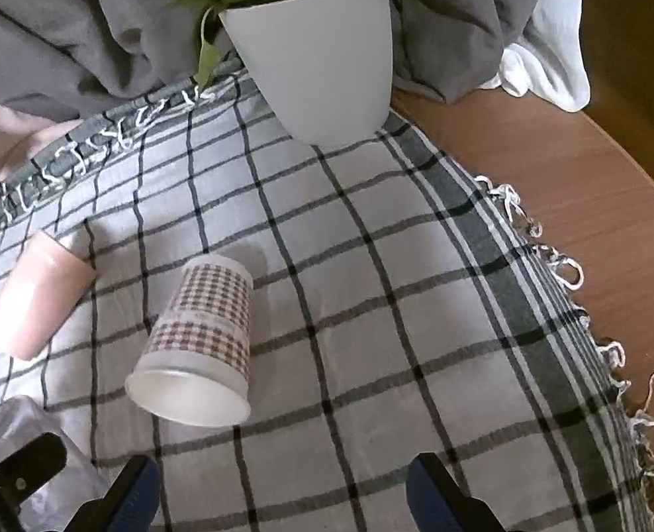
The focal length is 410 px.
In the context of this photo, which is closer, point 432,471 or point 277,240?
point 432,471

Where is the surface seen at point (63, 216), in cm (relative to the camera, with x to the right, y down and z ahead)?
(-31.1, -7.5, 41.9)

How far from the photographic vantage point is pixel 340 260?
11.50 inches

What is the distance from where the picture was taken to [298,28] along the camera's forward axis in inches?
10.40

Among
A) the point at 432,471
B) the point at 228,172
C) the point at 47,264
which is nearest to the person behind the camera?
the point at 432,471

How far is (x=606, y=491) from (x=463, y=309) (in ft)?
0.479

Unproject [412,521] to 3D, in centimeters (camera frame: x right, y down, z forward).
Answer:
(4.9, 13.2, 18.3)

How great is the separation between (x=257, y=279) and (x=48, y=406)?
20.8 cm

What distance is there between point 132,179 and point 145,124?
0.092m

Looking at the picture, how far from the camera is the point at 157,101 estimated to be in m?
0.451

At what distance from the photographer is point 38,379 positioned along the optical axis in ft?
0.934

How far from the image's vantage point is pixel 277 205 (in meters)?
0.337

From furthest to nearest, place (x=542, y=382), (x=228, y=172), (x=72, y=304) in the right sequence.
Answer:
1. (x=228, y=172)
2. (x=72, y=304)
3. (x=542, y=382)

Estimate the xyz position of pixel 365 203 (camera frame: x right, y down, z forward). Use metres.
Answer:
(0.031, -0.050, 0.320)

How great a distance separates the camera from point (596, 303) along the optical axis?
24.0cm

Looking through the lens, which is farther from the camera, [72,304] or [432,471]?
[72,304]

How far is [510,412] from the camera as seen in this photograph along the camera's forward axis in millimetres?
207

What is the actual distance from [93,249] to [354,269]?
0.265 m

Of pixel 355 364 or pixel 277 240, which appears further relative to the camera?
pixel 277 240

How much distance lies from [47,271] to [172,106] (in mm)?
277

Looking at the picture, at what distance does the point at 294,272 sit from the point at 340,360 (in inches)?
3.06

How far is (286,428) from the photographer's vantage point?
227 millimetres

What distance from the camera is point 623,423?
0.184 meters
